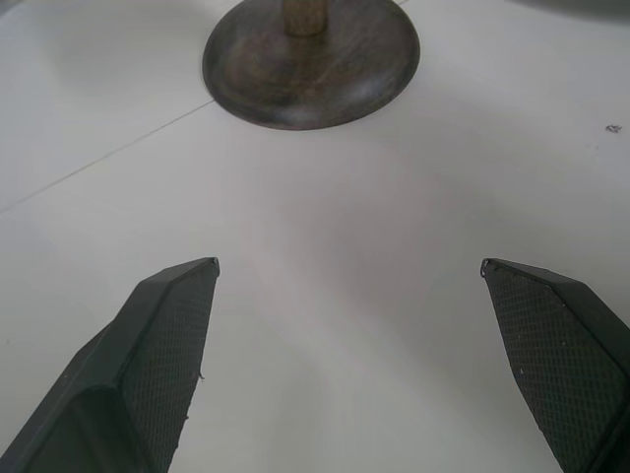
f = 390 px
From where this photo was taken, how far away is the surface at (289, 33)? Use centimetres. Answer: Roughly 27.2 centimetres.
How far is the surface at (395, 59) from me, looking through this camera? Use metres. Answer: 0.262 metres or so.
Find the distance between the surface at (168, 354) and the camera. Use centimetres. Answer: Maybe 7.0 centimetres.
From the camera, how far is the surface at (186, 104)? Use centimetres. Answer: 28.0 centimetres, roughly.
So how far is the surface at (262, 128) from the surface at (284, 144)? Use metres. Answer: Approximately 0.023 metres.
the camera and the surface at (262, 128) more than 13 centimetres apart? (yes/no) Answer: Yes.
